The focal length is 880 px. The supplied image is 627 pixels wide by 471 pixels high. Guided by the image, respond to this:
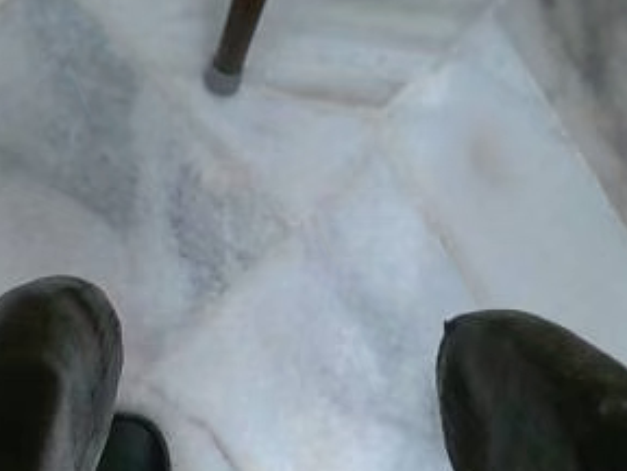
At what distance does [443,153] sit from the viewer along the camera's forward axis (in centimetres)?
67.1

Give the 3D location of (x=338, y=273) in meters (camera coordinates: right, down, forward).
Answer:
(0.016, 0.029, 0.656)

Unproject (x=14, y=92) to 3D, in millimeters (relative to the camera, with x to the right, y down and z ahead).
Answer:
(-221, -105, 628)

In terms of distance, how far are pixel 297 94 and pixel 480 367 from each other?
578mm

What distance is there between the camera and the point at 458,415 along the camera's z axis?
98mm

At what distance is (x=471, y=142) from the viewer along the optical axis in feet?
2.215

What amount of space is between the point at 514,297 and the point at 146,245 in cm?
27.7

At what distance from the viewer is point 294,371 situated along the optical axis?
648 mm

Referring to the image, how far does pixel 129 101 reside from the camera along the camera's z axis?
2.100 feet

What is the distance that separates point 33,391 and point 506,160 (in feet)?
2.082

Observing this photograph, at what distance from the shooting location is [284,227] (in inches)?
25.67

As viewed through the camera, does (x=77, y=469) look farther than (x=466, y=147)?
No

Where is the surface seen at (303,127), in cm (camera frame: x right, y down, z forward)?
(-1.0, -7.9, 65.7)

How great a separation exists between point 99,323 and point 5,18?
601 millimetres

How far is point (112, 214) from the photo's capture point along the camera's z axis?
2.082 feet

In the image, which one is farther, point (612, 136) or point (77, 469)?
point (612, 136)

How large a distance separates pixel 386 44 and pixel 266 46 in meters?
0.089

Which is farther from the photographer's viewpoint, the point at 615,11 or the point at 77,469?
the point at 615,11

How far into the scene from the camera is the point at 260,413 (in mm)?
643

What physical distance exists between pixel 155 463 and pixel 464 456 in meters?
0.550

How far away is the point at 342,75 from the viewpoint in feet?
2.177
